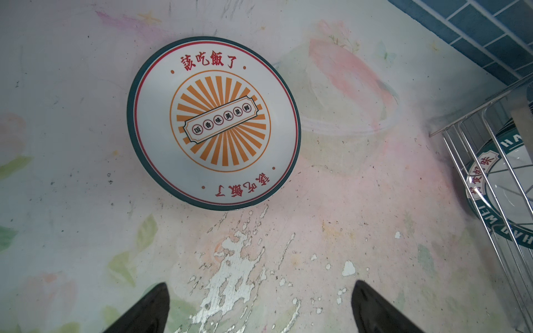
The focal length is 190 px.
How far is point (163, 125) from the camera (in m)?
0.20
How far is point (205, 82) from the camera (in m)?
0.21
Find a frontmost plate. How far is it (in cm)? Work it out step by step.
Pixel: (213, 119)
Opposite edges: (151, 176), (276, 71)
Size in the image = √((276 - 151)² + (176 - 71)²) = 163 px
Physical size ≈ 18.3 cm
Depth = focal length · physical size / size in the image = 190 · 18.3 / 163 = 21.3 cm
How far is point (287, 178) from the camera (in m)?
0.21
